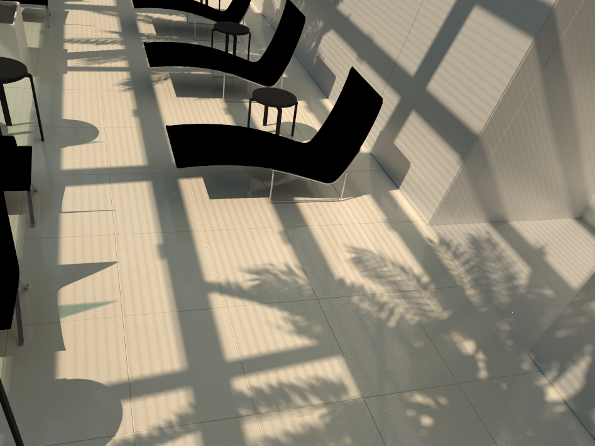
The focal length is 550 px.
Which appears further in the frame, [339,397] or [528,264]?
[528,264]

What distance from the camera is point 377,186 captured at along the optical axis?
22.0ft

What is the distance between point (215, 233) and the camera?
5.44 m

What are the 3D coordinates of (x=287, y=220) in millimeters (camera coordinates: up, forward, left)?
(23, 5819, 104)

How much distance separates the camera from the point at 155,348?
4.06m

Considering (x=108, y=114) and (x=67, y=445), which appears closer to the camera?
(x=67, y=445)

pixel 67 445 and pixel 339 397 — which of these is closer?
pixel 67 445

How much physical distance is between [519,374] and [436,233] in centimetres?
202

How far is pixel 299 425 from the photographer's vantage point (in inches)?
143

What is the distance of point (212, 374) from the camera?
3912 millimetres

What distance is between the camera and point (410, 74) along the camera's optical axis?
6.91 m

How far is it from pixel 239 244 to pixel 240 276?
0.50m

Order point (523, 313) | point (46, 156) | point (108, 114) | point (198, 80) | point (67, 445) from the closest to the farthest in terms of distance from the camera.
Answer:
1. point (67, 445)
2. point (523, 313)
3. point (46, 156)
4. point (108, 114)
5. point (198, 80)

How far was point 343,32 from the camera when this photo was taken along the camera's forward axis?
8.69m

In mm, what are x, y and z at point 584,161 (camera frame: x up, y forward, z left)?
(663, 6251, -3177)

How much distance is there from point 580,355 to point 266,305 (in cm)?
254

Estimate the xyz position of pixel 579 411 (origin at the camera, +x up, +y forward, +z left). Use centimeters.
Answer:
(-143, 401, -218)

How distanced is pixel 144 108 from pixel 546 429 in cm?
614

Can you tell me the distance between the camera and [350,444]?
3544mm

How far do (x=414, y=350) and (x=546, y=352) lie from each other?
109 centimetres

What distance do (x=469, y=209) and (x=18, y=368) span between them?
4696mm

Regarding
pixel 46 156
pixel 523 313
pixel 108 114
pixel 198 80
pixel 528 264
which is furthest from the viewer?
pixel 198 80

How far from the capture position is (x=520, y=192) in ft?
20.5
